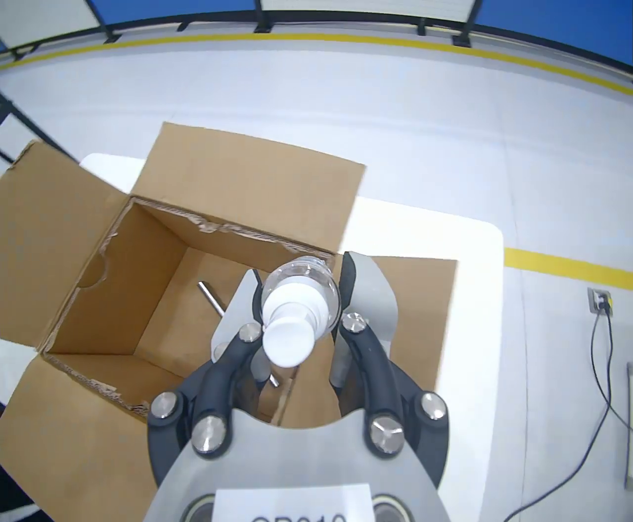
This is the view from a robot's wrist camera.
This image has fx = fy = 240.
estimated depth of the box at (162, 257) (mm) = 418
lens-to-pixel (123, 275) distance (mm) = 354
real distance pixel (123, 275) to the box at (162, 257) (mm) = 72
